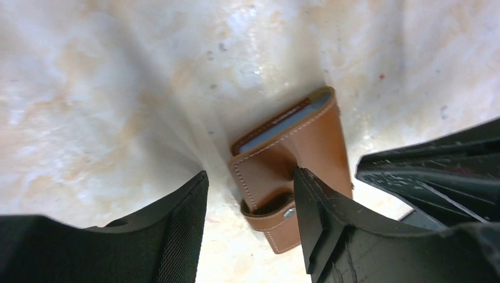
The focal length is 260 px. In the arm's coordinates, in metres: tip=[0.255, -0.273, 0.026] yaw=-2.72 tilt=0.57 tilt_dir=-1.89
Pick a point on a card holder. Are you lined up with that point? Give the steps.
Card holder: pixel (297, 138)
Spot straight below the gripper: (254, 174)
Gap right in the image ~ 0.023 m
Gap up in the image ~ 0.022 m
Image right, in the arm's axes = (cos(yaw), sin(yaw)) = (cos(-2.72), sin(-2.72)) = (-0.912, -0.409)
Image up, in the arm's axes = (-sin(yaw), cos(yaw)) = (0.409, -0.912)
Move = gap right * image right + gap up * image up = 0.023 * (-0.912, -0.409) + 0.022 * (0.409, -0.912) = (-0.012, -0.029) m
Target = tip + move = (0.255, -0.273) + (-0.012, -0.029) = (0.243, -0.302) m
Distance to move = sqrt((-0.012)**2 + (-0.029)**2) = 0.031 m
Lined up (within 0.02 m)? 0.031 >= 0.02, so no
